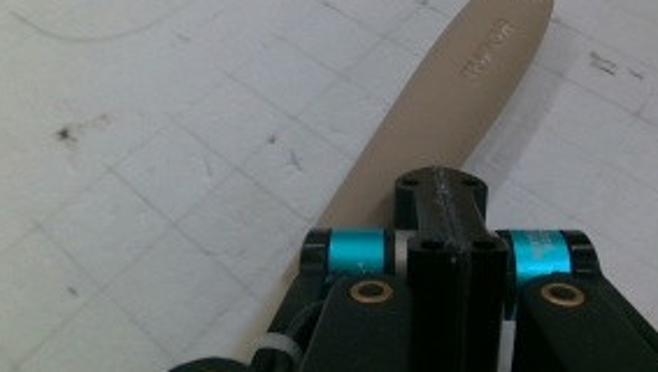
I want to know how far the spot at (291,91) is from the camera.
Maybe 14.0 centimeters.
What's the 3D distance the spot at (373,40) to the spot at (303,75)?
Somewhere around 2.4 centimeters.
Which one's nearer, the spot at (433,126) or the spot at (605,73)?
The nearer one is the spot at (433,126).
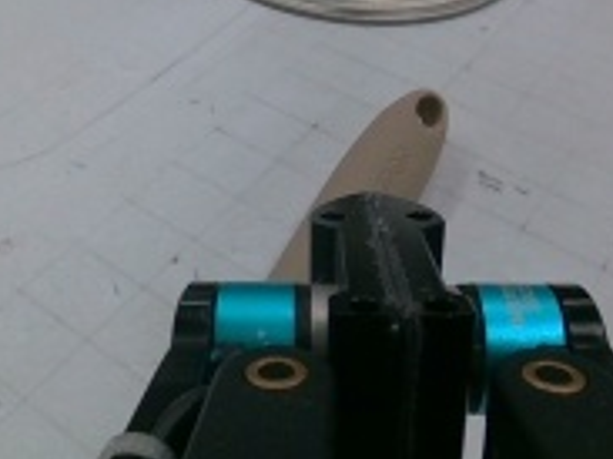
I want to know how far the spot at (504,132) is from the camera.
Maybe 23.5 centimeters.
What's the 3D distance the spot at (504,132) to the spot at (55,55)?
Somewhere around 15.4 centimeters.
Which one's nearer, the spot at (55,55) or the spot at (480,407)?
The nearer one is the spot at (480,407).
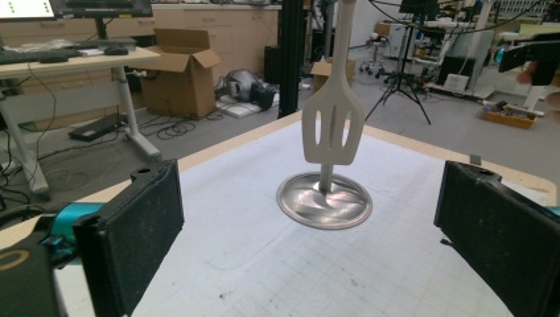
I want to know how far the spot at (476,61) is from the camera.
Maybe 316.3 centimeters.
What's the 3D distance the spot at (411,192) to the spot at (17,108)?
Somewhere around 194.1 centimeters.
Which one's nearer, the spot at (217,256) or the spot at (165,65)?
The nearer one is the spot at (217,256).
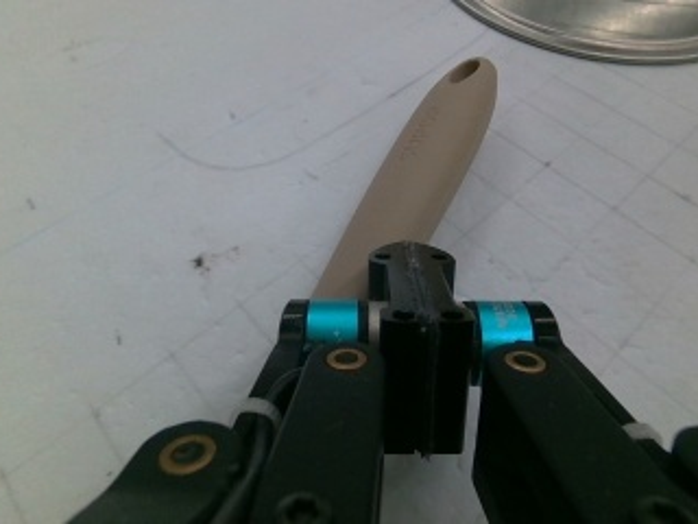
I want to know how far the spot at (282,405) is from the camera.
Maybe 6.9 centimeters.
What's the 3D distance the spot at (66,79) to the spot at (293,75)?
Somewhere around 8.2 centimeters.
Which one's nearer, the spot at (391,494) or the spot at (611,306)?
The nearer one is the spot at (391,494).
